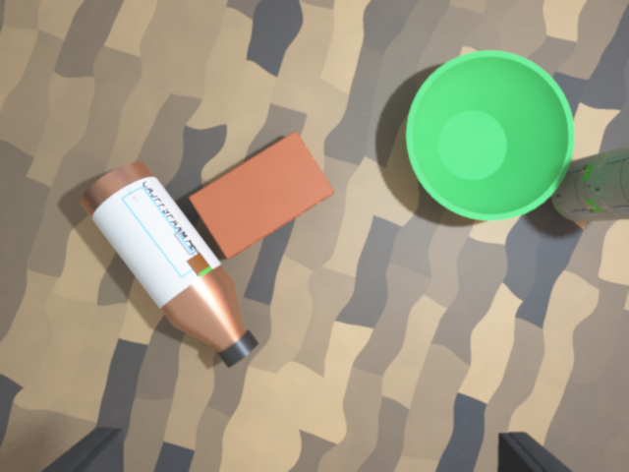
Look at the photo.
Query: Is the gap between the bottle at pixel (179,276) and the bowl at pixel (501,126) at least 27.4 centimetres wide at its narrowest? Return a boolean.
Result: false
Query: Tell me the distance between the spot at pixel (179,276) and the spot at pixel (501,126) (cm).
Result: 29.0
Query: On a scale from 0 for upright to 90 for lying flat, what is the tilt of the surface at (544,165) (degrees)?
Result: 36
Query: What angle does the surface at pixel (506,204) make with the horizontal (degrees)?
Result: 56
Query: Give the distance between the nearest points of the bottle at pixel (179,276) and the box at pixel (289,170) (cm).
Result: 0.6
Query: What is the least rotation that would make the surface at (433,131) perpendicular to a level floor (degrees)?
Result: 45
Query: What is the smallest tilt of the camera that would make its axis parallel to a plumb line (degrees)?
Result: 2
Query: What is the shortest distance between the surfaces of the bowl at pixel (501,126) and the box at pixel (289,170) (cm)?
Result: 6.3
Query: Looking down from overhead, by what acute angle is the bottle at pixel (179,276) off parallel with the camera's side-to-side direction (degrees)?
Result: 53
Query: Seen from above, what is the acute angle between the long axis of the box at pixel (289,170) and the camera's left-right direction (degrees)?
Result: 32
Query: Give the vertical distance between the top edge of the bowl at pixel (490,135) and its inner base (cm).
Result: 3.9
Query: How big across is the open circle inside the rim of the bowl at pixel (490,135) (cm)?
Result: 12.1
